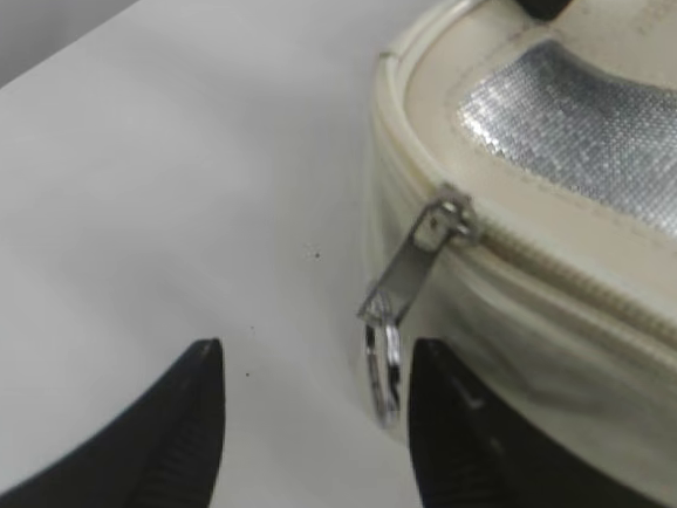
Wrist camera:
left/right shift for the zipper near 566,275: Right: 4 centimeters.
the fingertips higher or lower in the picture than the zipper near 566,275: Lower.
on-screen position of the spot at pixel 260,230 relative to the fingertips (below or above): Above.
